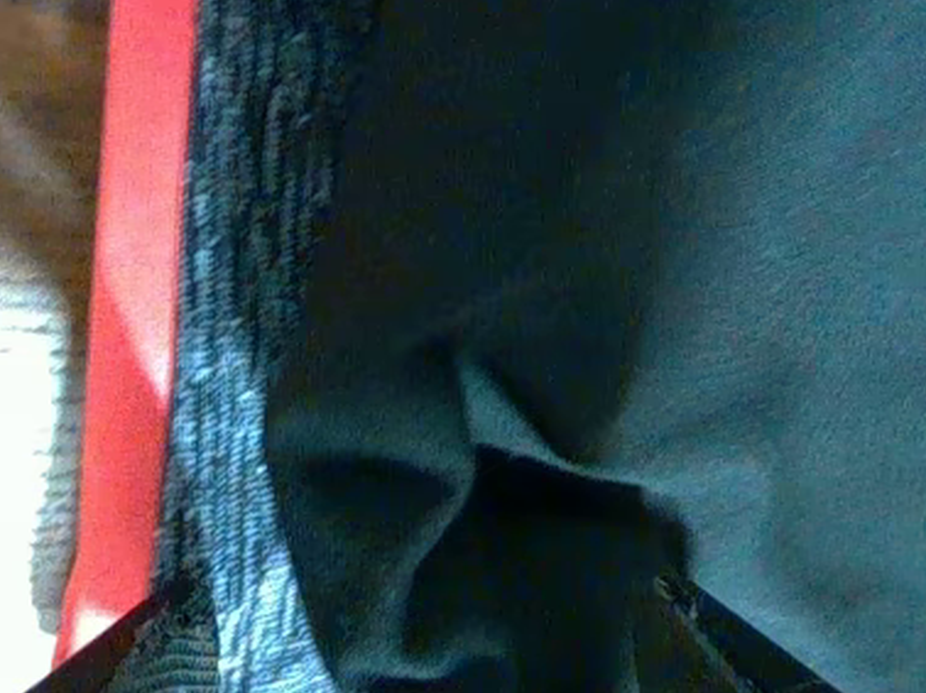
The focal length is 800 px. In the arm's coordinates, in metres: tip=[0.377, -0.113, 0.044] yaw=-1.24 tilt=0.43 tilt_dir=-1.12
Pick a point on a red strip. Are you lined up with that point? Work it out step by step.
Red strip: pixel (148, 30)
Where the gripper would land: (298, 416)
Gap right in the image ≈ -0.019 m
Gap up in the image ≈ 0.065 m
Image right, in the arm's axes = (cos(yaw), sin(yaw)) = (cos(-1.24), sin(-1.24)) = (0.325, -0.946)
Image up, in the arm's axes = (-sin(yaw), cos(yaw)) = (0.946, 0.325)
Move = gap right * image right + gap up * image up = -0.019 * (0.325, -0.946) + 0.065 * (0.946, 0.325) = (0.055, 0.039) m
Target = tip + move = (0.377, -0.113) + (0.055, 0.039) = (0.432, -0.074) m
Length of the move = sqrt(0.055^2 + 0.039^2) = 0.067 m
Lined up (within 0.02 m)? 0.067 >= 0.02, so no
